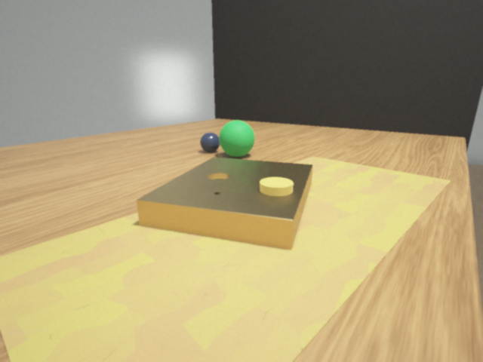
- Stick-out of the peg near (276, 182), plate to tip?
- 0.9 centimeters
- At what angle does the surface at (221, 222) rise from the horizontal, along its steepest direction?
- 90°
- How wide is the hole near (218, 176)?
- 2.6 centimeters
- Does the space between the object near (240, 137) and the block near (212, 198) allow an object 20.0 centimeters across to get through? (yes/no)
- no
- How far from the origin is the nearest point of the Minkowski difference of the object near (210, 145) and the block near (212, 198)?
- 13.8 centimeters
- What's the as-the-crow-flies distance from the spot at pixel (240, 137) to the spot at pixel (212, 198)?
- 25.8 centimeters
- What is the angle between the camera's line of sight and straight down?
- 72°
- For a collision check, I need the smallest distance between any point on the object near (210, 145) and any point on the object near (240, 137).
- 1.3 centimeters
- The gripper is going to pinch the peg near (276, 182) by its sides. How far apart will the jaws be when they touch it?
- 3.3 centimeters
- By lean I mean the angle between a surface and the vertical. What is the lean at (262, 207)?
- 90°
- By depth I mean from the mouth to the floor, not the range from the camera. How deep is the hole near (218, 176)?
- 0.7 centimeters
